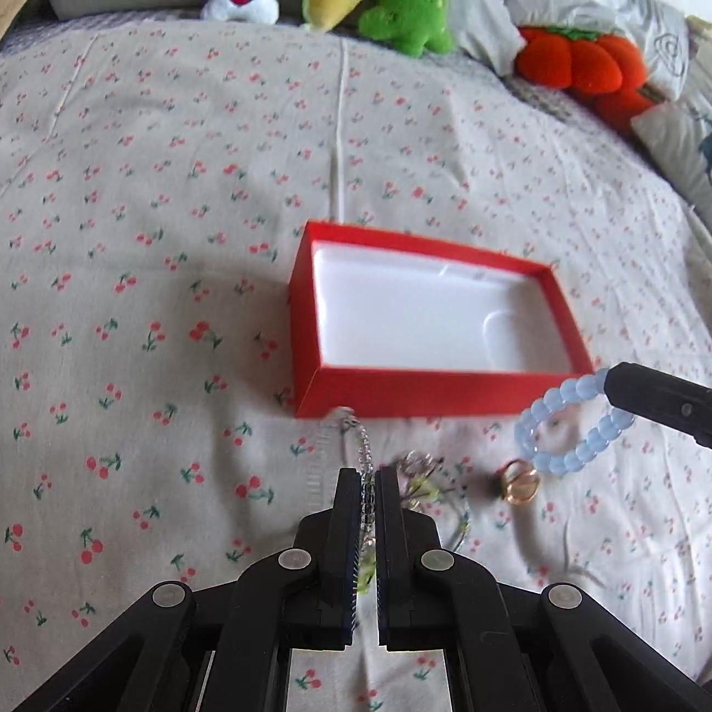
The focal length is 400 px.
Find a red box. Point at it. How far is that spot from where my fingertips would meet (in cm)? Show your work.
Where the fingertips would meet: at (372, 473), depth ≈ 13.1 cm
Red box: at (405, 325), depth ≈ 22.8 cm
Ahead = object depth - fingertip depth = 22.8 - 13.1 = 9.7 cm
Right of the fingertips ≈ 1.8 cm
Down from the fingertips ≈ -5.9 cm
Total distance = sqrt(ahead^2 + right^2 + down^2) = sqrt(9.7^2 + 1.8^2 + (-5.9)^2) = 11.5 cm
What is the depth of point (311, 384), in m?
0.182
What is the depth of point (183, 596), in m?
0.063
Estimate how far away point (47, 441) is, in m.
0.157
